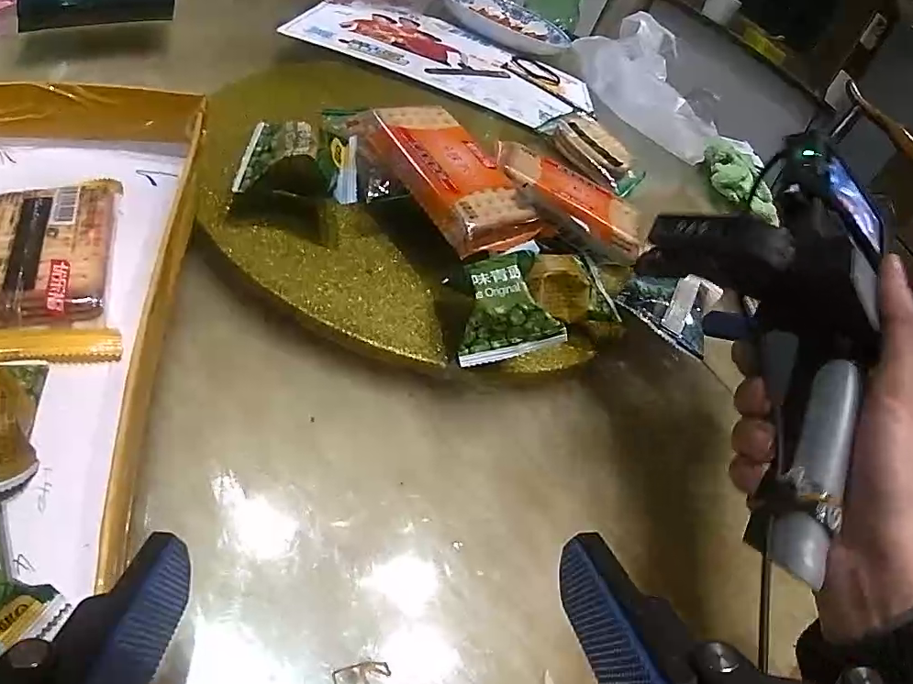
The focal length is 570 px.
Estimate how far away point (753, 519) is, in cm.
18.3
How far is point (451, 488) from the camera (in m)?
0.252
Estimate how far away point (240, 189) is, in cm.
26.8
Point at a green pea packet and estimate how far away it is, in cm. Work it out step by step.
Pixel: (508, 325)
Endpoints: (489, 258), (514, 355)
Size in pixels = sqrt((514 - 489)^2 + (355 - 258)^2) = 100 px
True size ≈ 4.6 cm
Distance from the camera = focal length * true size / size in pixels = 570 * 4.6 / 100 = 26.2 cm
